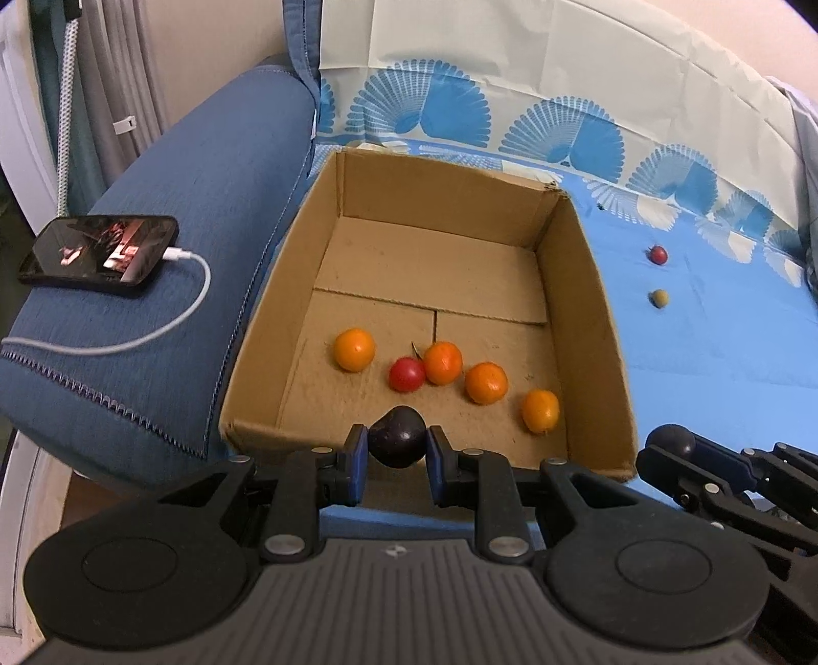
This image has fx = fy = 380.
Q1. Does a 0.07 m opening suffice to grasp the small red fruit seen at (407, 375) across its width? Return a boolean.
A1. true

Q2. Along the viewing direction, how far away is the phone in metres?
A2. 0.223 m

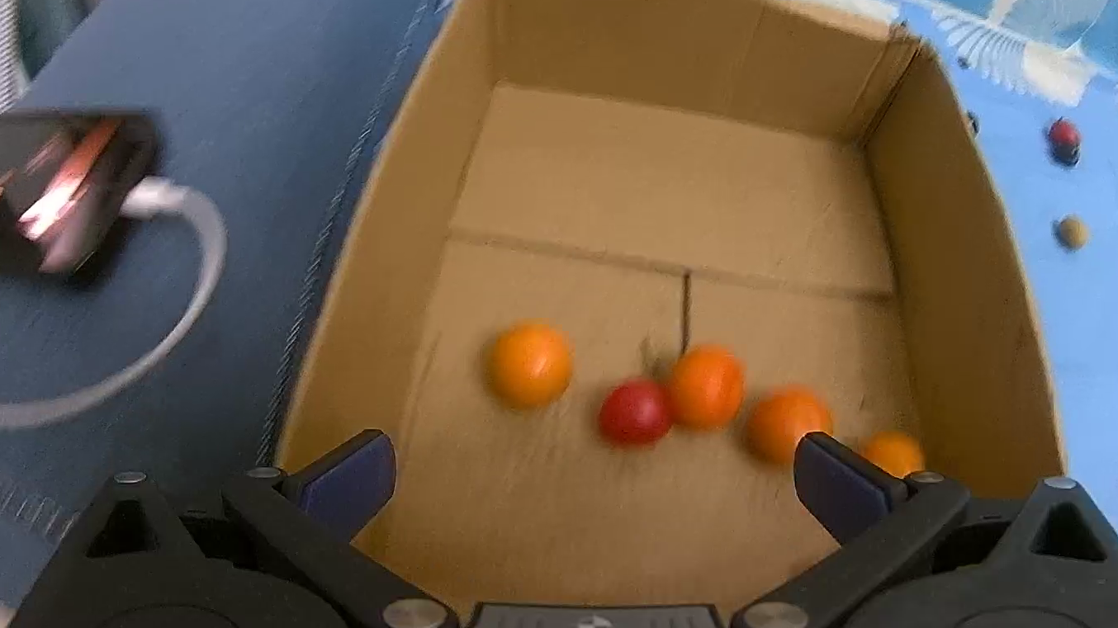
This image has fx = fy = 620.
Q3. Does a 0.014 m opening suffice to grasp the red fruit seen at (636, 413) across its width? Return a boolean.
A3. false

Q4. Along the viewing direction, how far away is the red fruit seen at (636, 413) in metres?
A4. 0.265 m

